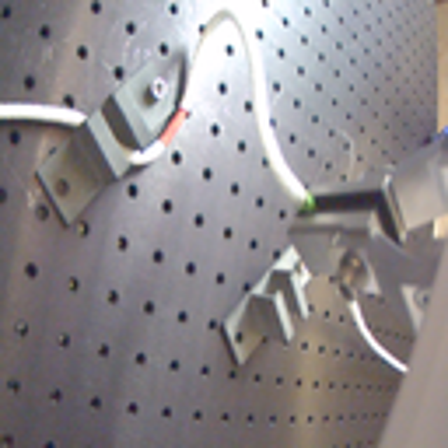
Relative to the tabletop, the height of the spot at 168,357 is 0.0in.
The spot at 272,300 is 1.0in above the tabletop.
